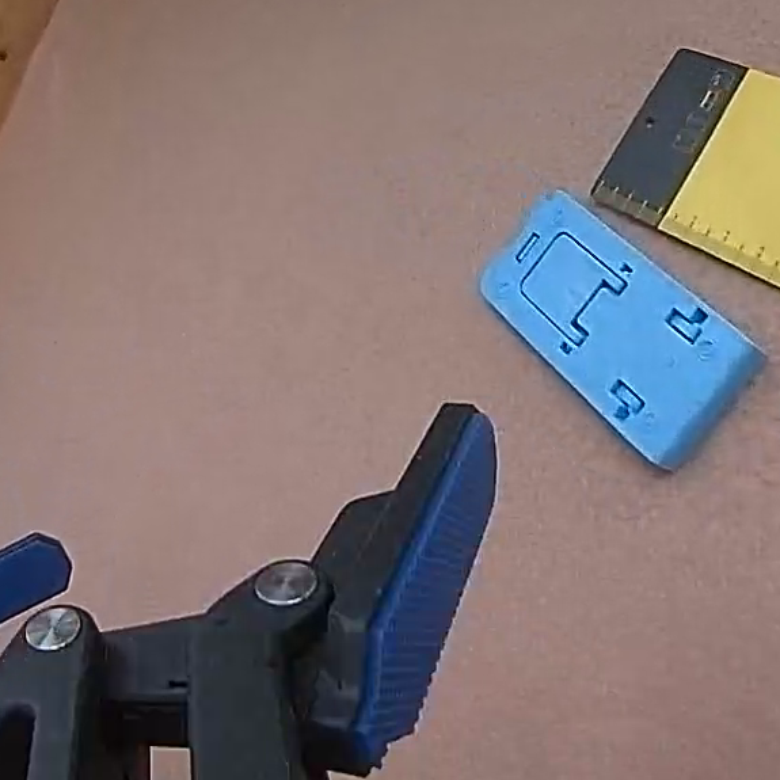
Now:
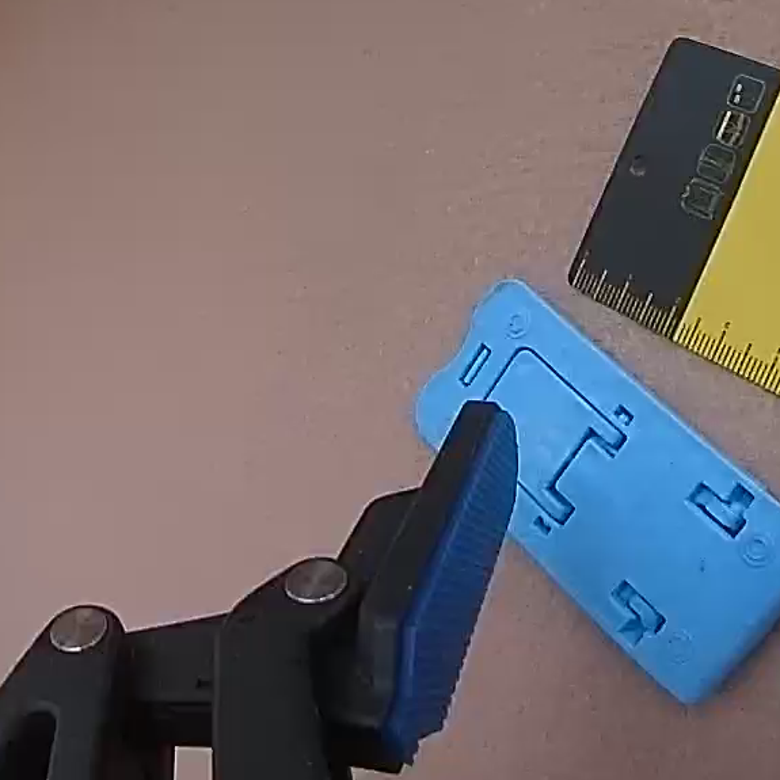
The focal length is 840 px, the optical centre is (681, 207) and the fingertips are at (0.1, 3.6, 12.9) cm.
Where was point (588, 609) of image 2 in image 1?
[593, 403]
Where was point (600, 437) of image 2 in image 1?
[609, 286]
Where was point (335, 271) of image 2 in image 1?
[425, 196]
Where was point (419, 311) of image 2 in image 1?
[486, 217]
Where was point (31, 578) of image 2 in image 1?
[97, 486]
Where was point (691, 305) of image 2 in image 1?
[672, 206]
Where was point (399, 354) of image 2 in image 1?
[469, 247]
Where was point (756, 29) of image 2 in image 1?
[727, 35]
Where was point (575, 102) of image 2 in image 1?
[603, 81]
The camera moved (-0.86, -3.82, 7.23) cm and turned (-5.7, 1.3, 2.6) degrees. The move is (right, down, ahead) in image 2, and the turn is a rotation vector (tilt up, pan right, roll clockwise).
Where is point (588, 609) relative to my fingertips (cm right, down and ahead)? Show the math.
Match in image 1: (593, 403)
Lens distortion: too large to triangulate
Estimated depth ≈ 12.6 cm
Right of the camera ≈ -1.5 cm
Down from the camera ≈ 6.6 cm
Offset = (right, down, depth) − fingertips = (-1.5, 6.6, 12.6) − (0.1, 3.6, 12.9) = (-1.6, 3.0, -0.3) cm
Between the fingers? no
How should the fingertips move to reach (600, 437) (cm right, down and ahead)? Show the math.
Match in image 1: (609, 286)
Lens distortion: small
Without the rotation = (609, 286) rotated by (5.7, -1.3, -2.6) degrees = (592, 206)
Disparity in y = 206 − 437 = -231 px
Pixels from centre = 206 − 207 = -1 px
Depth = (focal length × move down − pixels from centre × move ahead) ÷ disparity = (840 × (-3.82) − (-1) × 7.23) ÷ (-231) = (-3208.8 − (-7.23)) ÷ (-231) = -3201.57 ÷ (-231) = 13.9 cm
Right of the camera = (x − centre x) × depth ÷ focal length = (600 − 681) × 13.9 ÷ 840 = -1.3 cm
Down from the camera = (y − centre y) × depth ÷ focal length = (437 − 207) × 13.9 ÷ 840 = 3.8 cm
Offset = (right, down, depth) − fingertips = (-1.3, 3.8, 13.9) − (0.1, 3.6, 12.9) = (-1.4, 0.2, 1.0) cm
Between the fingers? maybe
